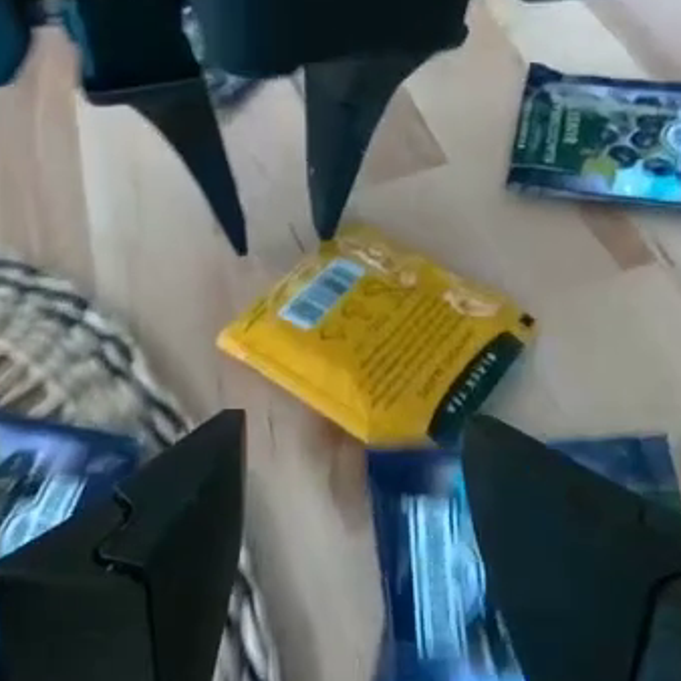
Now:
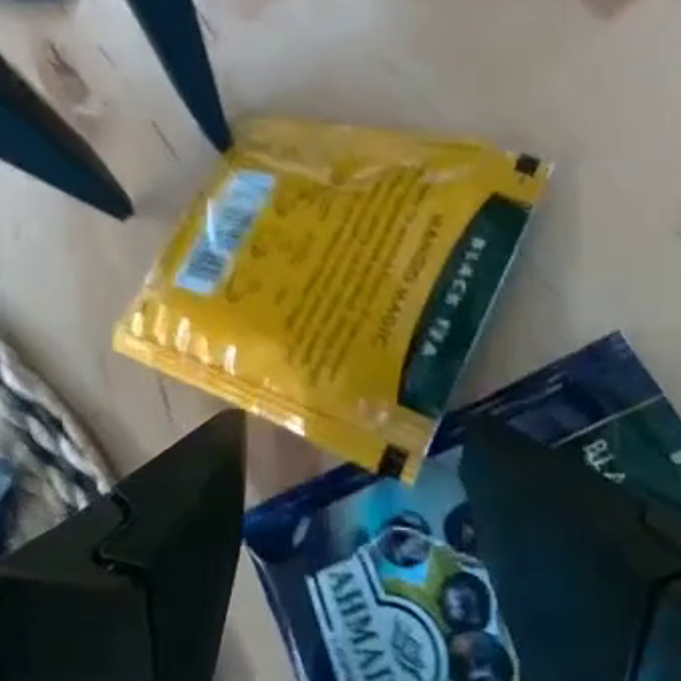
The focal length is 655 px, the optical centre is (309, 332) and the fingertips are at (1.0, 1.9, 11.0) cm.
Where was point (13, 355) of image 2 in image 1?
[147, 363]
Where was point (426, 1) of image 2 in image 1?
[505, 209]
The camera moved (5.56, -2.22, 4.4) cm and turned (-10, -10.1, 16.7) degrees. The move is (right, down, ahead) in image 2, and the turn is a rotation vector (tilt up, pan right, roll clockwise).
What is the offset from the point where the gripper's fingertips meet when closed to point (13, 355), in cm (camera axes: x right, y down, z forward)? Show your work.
Match in image 1: (147, 363)
Lens distortion: small
Corrected for the turn = (147, 363) rotated by (10, 10.1, -16.7) degrees = (263, 278)
Disparity in x = 263 − 13 = 250 px
Pixels from centre = 263 − 309 = -46 px
Depth = (focal length × move right − pixels from centre × move ahead) ÷ disparity = (655 × 5.56 − (-46) × 4.4) ÷ 250 = (3641.8 − (-202.4)) ÷ 250 = 3844.2 ÷ 250 = 15.4 cm
Right of the camera = (x − centre x) × depth ÷ focal length = (13 − 309) × 15.4 ÷ 655 = -7.0 cm
Down from the camera = (y − centre y) × depth ÷ focal length = (355 − 332) × 15.4 ÷ 655 = 0.5 cm
Offset = (right, down, depth) − fingertips = (-7.0, 0.5, 15.4) − (1.0, 1.9, 11.0) = (-8.0, -1.4, 4.4) cm
Is that point where the fingertips would close? no
